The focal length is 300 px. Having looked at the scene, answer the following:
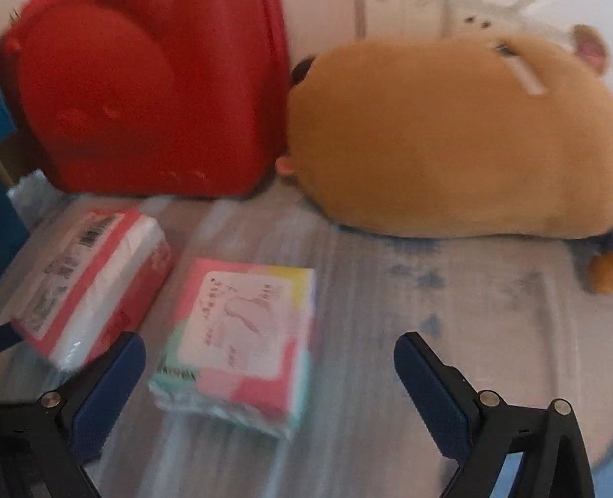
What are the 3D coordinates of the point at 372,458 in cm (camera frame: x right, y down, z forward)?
(3.6, 10.4, 12.3)

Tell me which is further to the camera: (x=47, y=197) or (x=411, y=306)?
(x=47, y=197)

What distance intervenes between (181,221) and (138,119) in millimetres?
95

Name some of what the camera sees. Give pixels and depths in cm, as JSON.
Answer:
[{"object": "brown plush bear", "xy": [463, 141], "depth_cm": 13.6}]

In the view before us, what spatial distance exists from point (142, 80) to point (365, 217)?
0.169 metres

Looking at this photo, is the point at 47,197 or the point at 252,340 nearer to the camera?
the point at 252,340

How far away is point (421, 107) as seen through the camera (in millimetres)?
139

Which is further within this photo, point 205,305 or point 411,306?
point 411,306

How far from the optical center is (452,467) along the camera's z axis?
4.46 inches

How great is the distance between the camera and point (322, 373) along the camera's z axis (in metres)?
0.155

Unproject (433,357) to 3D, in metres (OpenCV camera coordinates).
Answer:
(0.043, 0.035, 0.090)

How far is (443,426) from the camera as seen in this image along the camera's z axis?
0.072m

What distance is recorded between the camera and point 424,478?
4.41 inches

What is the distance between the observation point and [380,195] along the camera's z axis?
17.5cm

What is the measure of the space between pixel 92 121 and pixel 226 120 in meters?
0.103

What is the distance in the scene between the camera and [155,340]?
0.167 meters

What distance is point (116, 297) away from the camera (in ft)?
0.481

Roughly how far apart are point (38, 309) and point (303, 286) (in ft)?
0.523
